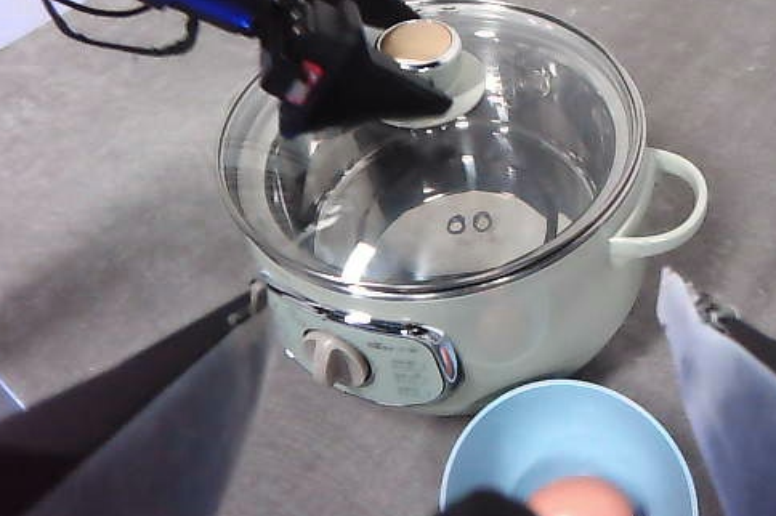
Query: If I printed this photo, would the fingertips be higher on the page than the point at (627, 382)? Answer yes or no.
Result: Yes.
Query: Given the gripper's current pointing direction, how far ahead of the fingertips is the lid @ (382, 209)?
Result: 35 cm along the approach axis.
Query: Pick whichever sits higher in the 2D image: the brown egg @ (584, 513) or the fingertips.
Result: In the 2D image, the fingertips appear higher than the brown egg @ (584, 513).
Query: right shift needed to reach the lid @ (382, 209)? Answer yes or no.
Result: no
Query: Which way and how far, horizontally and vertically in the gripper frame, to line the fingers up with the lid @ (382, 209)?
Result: It's 6 cm left and 14 cm down in the gripper's frame.
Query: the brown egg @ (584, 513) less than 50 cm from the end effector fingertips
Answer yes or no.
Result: yes
